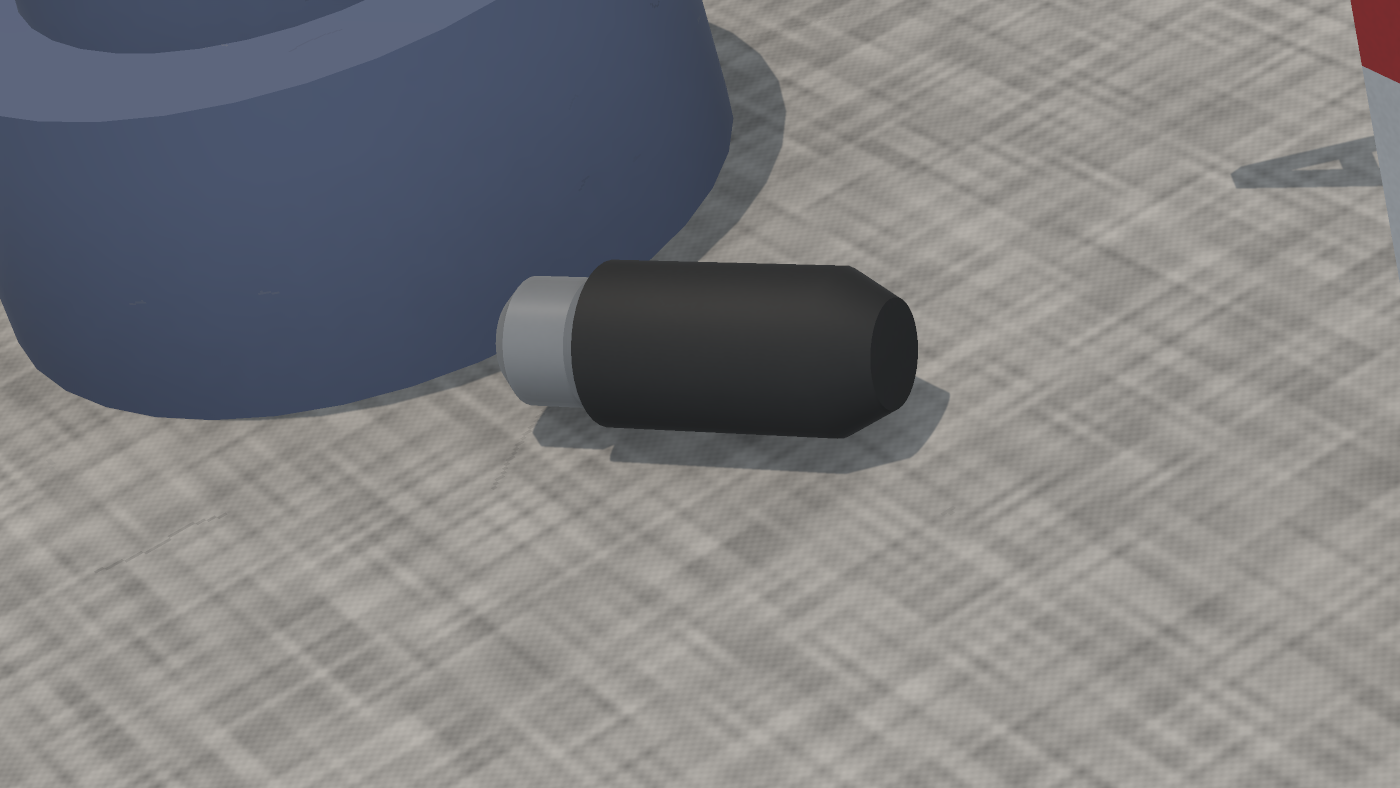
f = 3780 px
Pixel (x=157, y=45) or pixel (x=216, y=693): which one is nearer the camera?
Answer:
That would be pixel (x=216, y=693).
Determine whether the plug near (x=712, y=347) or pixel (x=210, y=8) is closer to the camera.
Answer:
That's the plug near (x=712, y=347).
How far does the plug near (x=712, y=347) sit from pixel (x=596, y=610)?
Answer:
Roughly 36 mm.
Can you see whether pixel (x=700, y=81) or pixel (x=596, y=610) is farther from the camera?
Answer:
Pixel (x=700, y=81) is farther.
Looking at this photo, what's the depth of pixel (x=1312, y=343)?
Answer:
About 468 mm.
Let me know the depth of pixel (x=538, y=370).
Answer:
484 mm or so.
